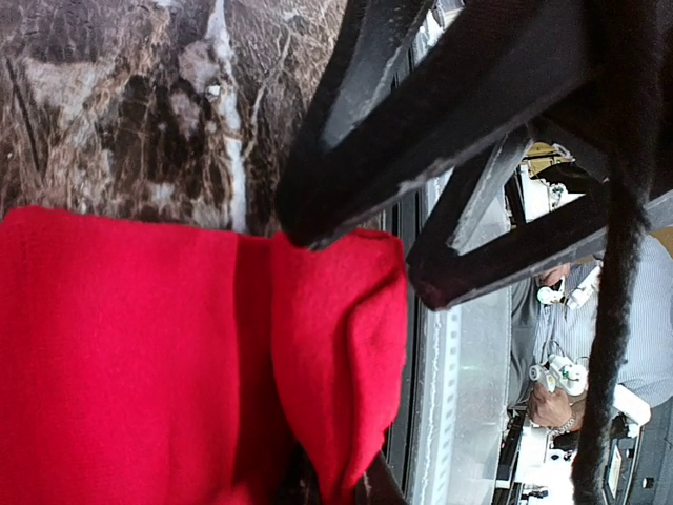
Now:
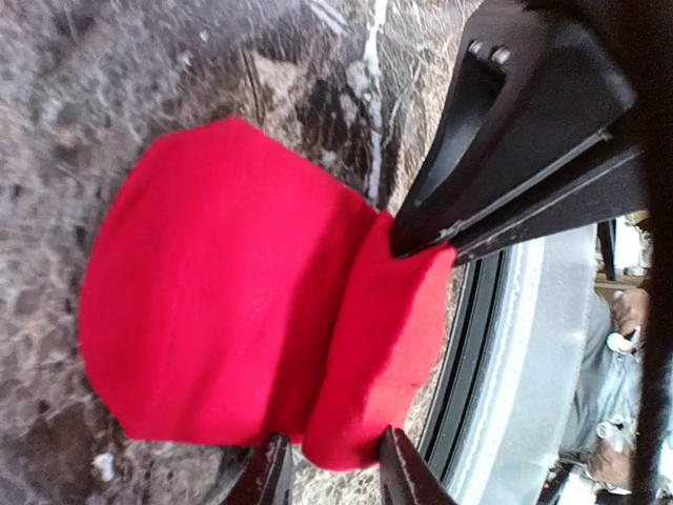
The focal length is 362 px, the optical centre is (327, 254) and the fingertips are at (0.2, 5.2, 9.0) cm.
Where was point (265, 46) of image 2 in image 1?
[44, 44]
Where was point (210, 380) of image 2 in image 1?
out of view
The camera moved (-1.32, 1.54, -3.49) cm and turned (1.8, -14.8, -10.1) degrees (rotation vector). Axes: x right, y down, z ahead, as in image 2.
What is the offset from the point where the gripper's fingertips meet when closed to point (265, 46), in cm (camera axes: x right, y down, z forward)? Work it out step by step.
In image 1: (44, 44)
Lens distortion: too large to triangulate
Depth by eye ≈ 9.1 cm
Right of the camera ≈ -1.8 cm
Down from the camera ≈ -5.9 cm
From the fingertips = (right, down, depth) - fingertips = (-1.8, -5.9, 9.1) - (0.2, 5.2, 9.0) = (-2.0, -11.1, 0.1) cm
Would the fingertips close on that exact spot? no
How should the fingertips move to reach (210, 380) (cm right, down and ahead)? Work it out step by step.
In image 1: out of view, so can't triangulate
Depth by eye ≈ 7.7 cm
Right of the camera ≈ -2.7 cm
Down from the camera ≈ 2.9 cm
From the fingertips = (right, down, depth) - fingertips = (-2.7, 2.9, 7.7) - (0.2, 5.2, 9.0) = (-2.9, -2.3, -1.3) cm
Would the fingertips close on that exact spot? no
